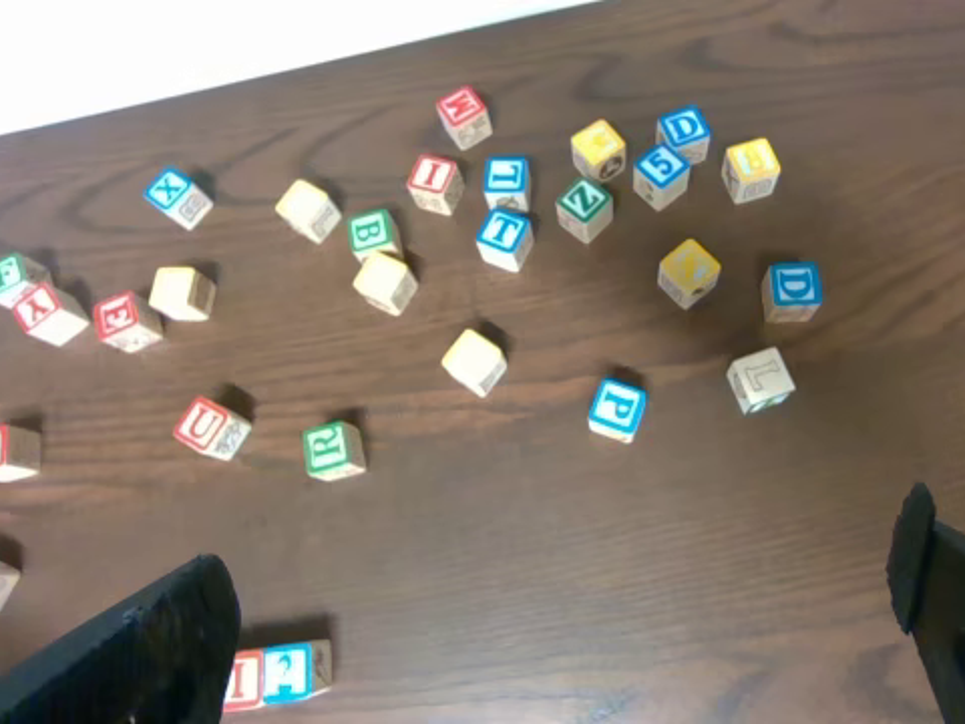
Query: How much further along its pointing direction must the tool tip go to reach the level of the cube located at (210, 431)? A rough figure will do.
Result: 30 cm
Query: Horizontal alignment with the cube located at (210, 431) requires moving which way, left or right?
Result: left
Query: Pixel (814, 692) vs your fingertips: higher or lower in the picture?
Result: lower
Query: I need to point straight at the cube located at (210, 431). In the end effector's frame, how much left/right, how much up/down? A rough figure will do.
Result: left 23 cm, then down 15 cm
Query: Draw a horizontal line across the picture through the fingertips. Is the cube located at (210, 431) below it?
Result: no
